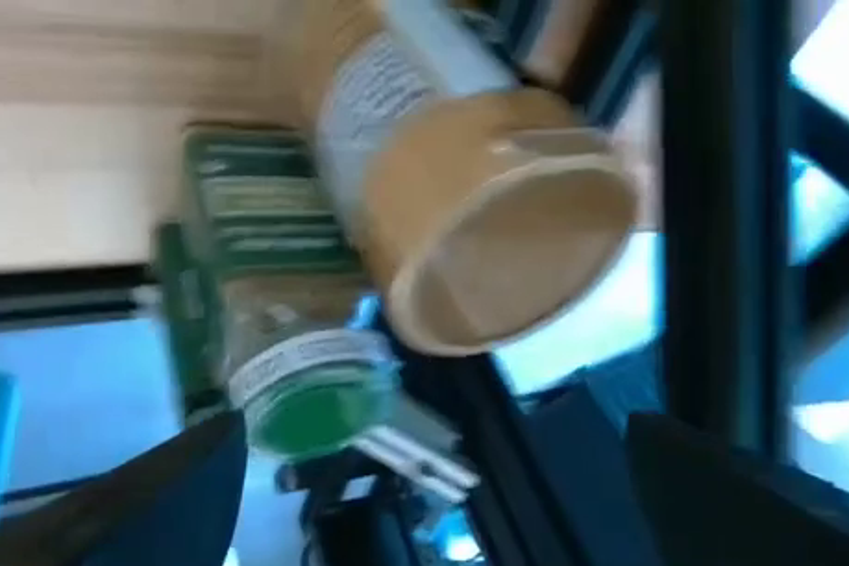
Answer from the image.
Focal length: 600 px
Q: If this photo were flipped vertically, top to bottom, would the loose tan-lidded jar at [485, 204] be on the left or right side of the green-lidded jar at [293, 352]?
A: right
Q: Which side edge of the frame is the green-lidded jar at [293, 352] closest to: right or left?
A: left
Q: Scanning the photo from top to bottom, do you reach the green-lidded jar at [293, 352] before the loose tan-lidded jar at [485, 204]?
A: no
Q: Turn the image upside down: which of the green-lidded jar at [293, 352] or the loose tan-lidded jar at [485, 204] would now appear lower?
A: the loose tan-lidded jar
